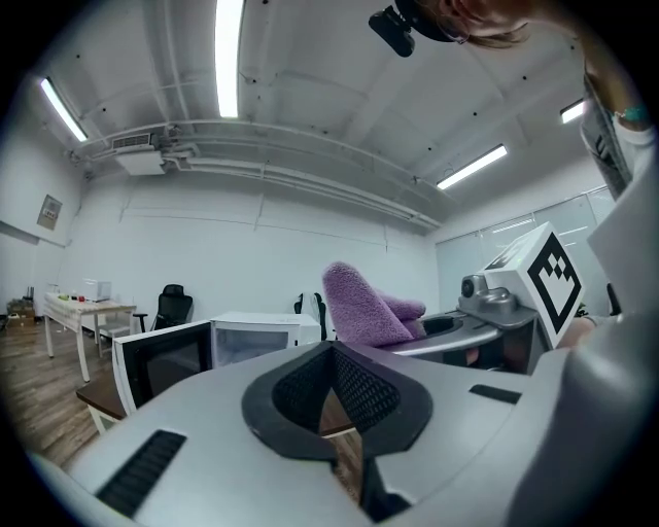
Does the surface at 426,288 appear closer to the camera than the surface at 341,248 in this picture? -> No
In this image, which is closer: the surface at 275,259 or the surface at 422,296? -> surface at 275,259
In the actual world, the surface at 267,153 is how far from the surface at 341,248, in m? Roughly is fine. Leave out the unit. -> 2.1
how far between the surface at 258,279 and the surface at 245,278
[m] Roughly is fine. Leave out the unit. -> 0.2
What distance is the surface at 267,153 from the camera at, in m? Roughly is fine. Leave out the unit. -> 2.2
